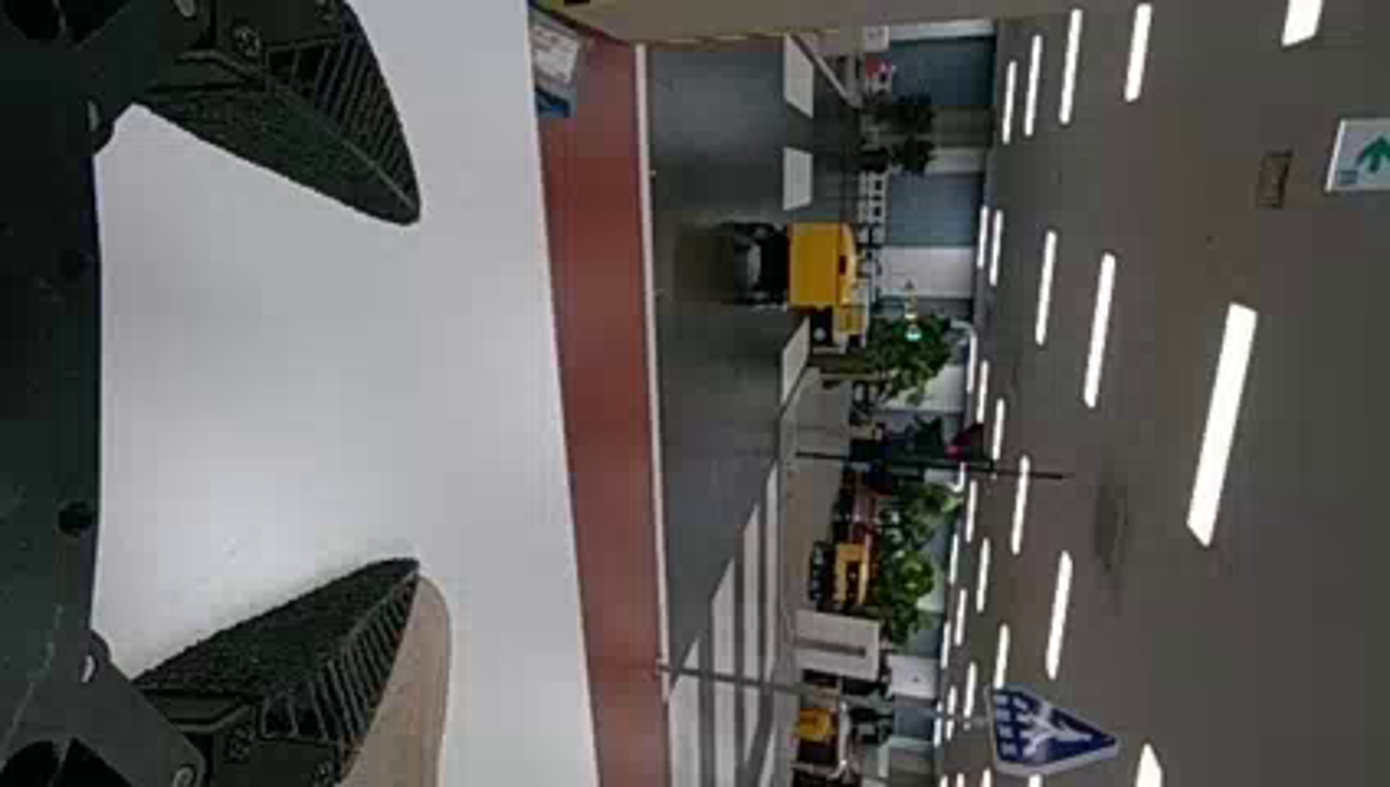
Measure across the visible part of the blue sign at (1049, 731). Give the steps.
True span ≈ 42.6 cm
Opposite edges: (991, 731), (1099, 731)
Apparent span = 1099 − 991 = 108 px
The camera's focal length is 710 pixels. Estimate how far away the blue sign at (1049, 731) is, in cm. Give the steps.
Distance = focal length × true span ÷ apparent span = 710 × 42.6 ÷ 108 = 280.1 cm
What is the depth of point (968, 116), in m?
13.24
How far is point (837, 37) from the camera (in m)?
7.62
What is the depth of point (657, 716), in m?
3.71
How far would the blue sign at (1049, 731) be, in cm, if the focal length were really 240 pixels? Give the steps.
Distance = focal length × true span ÷ apparent span = 240 × 42.6 ÷ 108 = 94.7 cm
